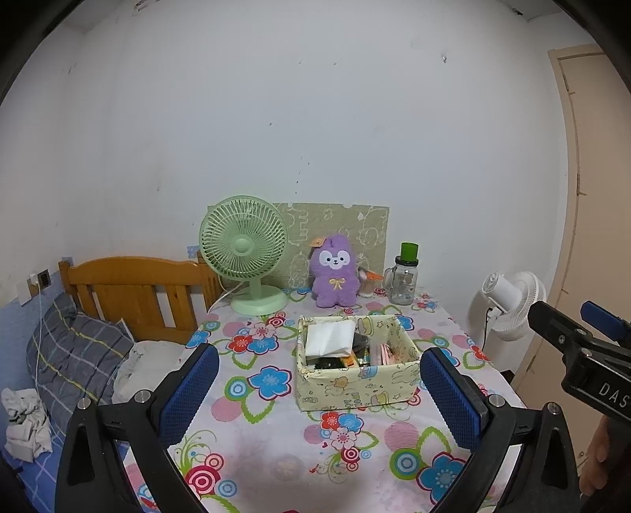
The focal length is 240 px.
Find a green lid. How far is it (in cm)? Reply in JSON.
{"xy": [408, 248], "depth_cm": 66.3}
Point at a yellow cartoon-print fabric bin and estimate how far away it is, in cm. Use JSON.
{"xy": [327, 389], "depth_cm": 33.2}
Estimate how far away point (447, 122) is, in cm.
64.2
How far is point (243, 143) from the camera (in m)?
0.652
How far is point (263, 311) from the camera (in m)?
0.659
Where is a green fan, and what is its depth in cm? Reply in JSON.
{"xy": [244, 230], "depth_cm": 52.8}
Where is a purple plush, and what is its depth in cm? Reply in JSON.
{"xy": [336, 285], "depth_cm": 68.9}
